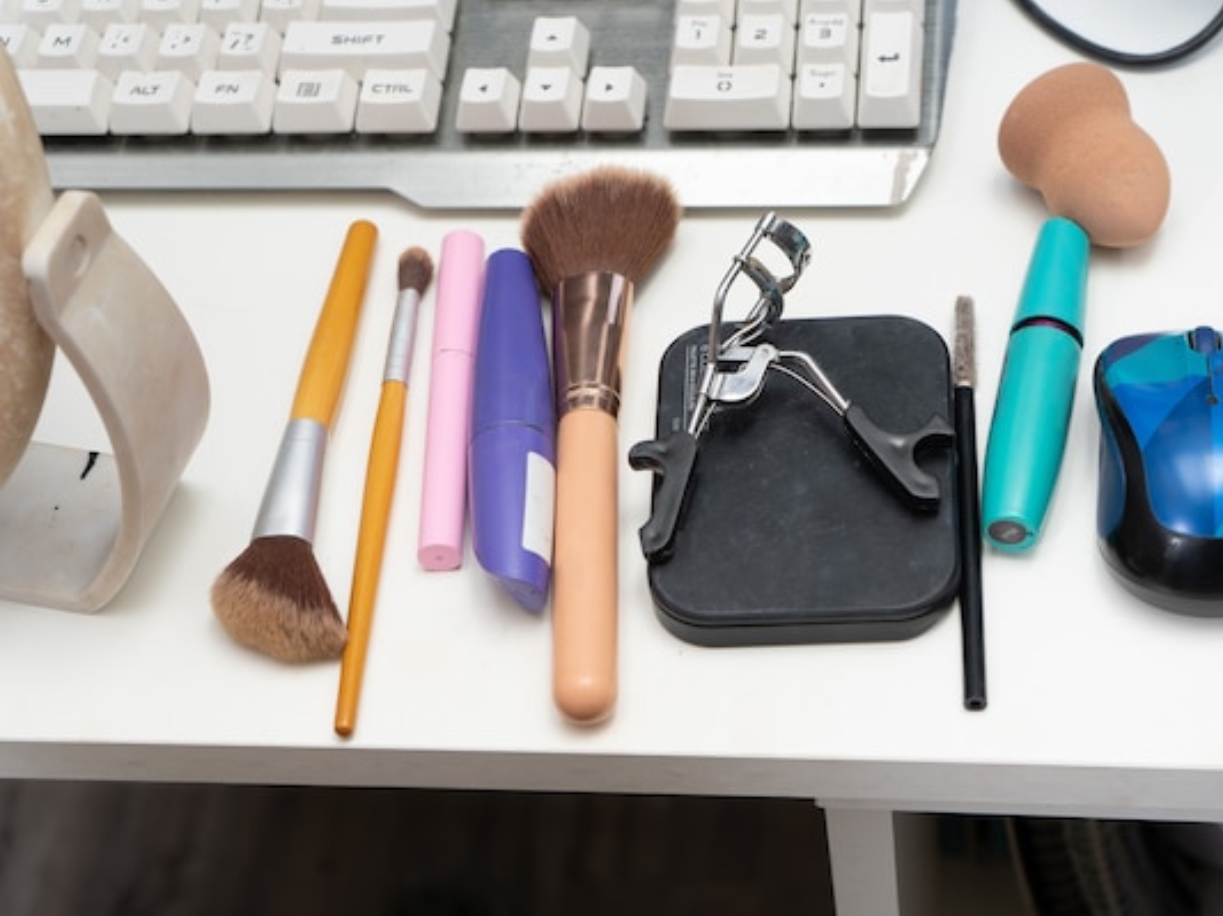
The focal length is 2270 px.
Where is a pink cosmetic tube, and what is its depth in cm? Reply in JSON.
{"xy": [450, 400], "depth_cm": 63.9}
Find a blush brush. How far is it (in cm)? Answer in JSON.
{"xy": [586, 370], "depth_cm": 63.1}
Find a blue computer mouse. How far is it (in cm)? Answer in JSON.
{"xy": [1205, 467], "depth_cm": 58.0}
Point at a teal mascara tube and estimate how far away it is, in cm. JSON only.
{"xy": [1035, 389], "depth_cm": 61.6}
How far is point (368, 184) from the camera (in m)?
0.71
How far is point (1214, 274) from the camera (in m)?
0.65
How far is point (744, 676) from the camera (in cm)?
58.5
